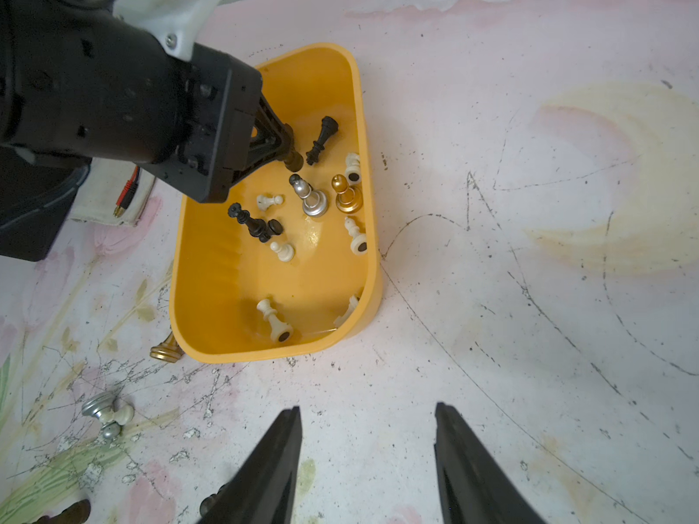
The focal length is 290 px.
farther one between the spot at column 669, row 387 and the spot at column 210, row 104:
spot at column 669, row 387
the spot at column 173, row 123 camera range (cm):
14.2
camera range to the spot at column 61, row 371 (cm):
34.5
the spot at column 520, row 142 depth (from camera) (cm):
23.7
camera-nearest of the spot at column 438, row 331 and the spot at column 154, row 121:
spot at column 154, row 121
